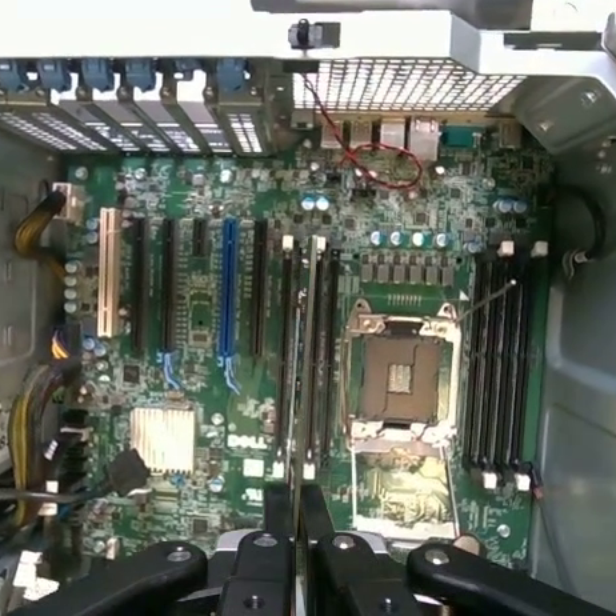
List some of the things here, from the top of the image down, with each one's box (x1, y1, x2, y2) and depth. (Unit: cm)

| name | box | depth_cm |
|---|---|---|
| green motherboard | [65, 125, 552, 567] | 35.8 |
| yellow black wire bundle | [15, 181, 67, 279] | 29.6 |
| black cable connector | [36, 191, 67, 215] | 30.6 |
| yellow black wire bundle | [51, 331, 71, 360] | 33.4 |
| yellow black wire bundle | [8, 363, 72, 527] | 28.8 |

